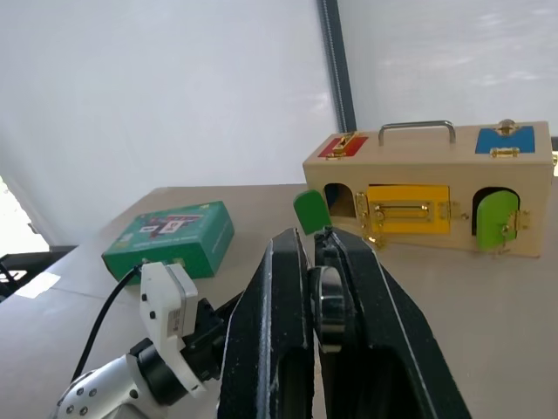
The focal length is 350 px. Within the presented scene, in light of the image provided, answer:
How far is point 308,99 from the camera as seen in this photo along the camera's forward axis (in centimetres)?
84.2

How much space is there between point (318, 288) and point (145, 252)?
1.764ft

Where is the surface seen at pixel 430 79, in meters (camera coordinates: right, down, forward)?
(0.322, -0.269, 0.710)

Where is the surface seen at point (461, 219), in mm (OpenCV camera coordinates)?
(236, 13, 434)

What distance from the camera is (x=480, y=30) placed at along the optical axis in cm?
62.6

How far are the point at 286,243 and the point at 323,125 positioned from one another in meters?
0.818

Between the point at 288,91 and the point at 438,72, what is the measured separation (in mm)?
339

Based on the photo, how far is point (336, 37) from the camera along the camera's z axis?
2.478ft

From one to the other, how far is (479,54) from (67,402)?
80.3 cm

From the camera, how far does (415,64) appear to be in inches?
27.88

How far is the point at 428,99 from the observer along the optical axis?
73.2cm

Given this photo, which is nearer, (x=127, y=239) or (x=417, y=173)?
(x=417, y=173)

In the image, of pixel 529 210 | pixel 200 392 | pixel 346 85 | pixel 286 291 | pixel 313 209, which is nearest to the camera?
pixel 286 291

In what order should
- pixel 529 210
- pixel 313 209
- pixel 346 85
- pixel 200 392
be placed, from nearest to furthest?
pixel 200 392 < pixel 529 210 < pixel 313 209 < pixel 346 85

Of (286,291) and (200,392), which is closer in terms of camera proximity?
(286,291)

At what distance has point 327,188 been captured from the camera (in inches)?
20.68

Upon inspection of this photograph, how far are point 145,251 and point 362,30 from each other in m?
0.617

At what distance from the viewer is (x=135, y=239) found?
1.940 feet

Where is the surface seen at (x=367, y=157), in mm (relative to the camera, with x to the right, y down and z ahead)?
(127, -72, 476)

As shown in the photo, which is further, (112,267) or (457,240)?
(112,267)

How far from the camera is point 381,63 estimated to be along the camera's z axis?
73.7 cm

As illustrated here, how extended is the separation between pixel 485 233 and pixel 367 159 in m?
0.170

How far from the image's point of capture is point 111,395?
0.825ft
